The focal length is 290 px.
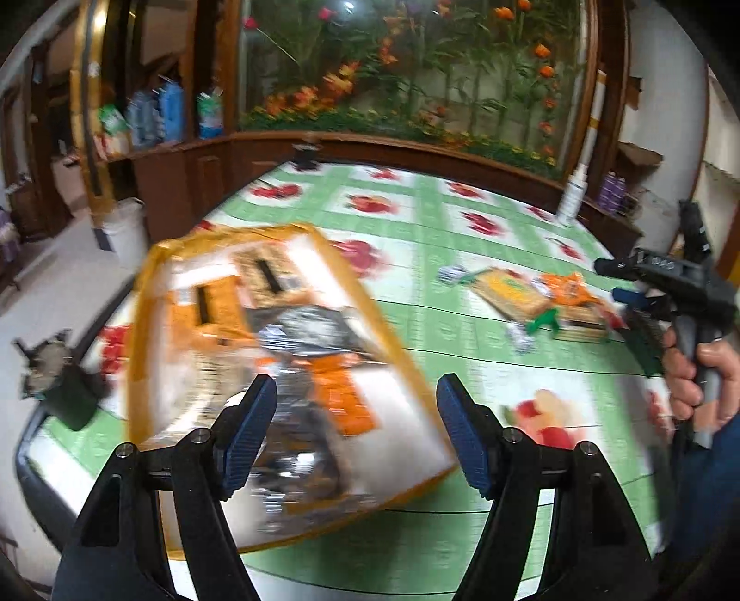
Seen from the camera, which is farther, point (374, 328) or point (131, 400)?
point (374, 328)

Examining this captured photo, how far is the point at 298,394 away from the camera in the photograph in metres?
0.156

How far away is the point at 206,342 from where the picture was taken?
0.644ft

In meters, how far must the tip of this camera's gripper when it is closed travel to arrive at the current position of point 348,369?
0.077

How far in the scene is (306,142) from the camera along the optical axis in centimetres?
58.6

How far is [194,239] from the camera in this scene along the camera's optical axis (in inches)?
10.57

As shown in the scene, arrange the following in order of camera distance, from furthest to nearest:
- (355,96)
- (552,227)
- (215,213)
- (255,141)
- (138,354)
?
1. (255,141)
2. (355,96)
3. (552,227)
4. (215,213)
5. (138,354)

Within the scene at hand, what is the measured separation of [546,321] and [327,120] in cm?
131.4

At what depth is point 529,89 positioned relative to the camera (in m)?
0.908

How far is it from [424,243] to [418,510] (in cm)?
32.7

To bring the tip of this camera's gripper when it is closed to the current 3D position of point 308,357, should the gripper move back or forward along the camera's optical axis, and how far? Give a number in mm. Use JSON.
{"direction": "forward", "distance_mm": 53}

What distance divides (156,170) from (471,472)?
1.721m

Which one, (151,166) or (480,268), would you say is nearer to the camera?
(480,268)

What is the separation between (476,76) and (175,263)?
1.448m

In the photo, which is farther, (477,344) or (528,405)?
(477,344)

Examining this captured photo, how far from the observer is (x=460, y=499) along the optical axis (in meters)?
0.145

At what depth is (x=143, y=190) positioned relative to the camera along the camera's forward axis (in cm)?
121.8

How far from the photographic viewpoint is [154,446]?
12.1 cm

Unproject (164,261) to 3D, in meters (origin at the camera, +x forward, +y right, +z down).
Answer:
(0.252, -0.204, -0.045)

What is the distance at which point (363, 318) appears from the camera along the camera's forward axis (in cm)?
24.1

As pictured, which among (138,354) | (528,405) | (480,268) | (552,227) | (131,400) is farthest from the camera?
(552,227)

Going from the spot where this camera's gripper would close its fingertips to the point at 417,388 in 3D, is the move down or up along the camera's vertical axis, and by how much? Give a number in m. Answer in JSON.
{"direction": "down", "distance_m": 0.023}

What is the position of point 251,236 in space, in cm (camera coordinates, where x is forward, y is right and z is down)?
(30.2, -11.8, -7.6)

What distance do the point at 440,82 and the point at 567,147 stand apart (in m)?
0.750

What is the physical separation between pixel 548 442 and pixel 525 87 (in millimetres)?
1541

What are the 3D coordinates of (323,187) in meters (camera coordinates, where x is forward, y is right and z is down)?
(0.520, -0.063, -0.225)

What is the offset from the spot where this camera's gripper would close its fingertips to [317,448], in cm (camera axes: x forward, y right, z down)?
(0.5, -2.0, 4.1)
